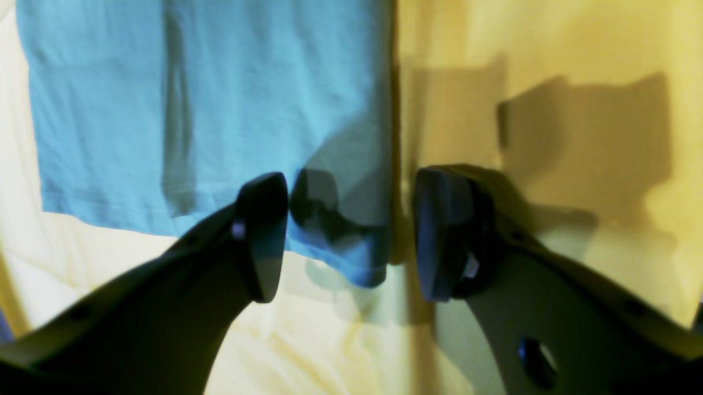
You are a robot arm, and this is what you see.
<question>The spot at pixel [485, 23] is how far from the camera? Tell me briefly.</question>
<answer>In this image, the depth of the spot at pixel [485, 23] is roughly 3.6 inches.</answer>
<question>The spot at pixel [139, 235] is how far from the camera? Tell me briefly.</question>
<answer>In this image, the depth of the spot at pixel [139, 235] is roughly 7.8 inches.</answer>
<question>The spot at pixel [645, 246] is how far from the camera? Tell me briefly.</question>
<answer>In this image, the depth of the spot at pixel [645, 246] is roughly 3.7 inches.</answer>
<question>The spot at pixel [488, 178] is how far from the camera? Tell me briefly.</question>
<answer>In this image, the depth of the spot at pixel [488, 178] is roughly 4.2 inches.</answer>
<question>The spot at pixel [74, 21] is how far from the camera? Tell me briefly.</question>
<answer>In this image, the depth of the spot at pixel [74, 21] is roughly 6.5 inches.</answer>
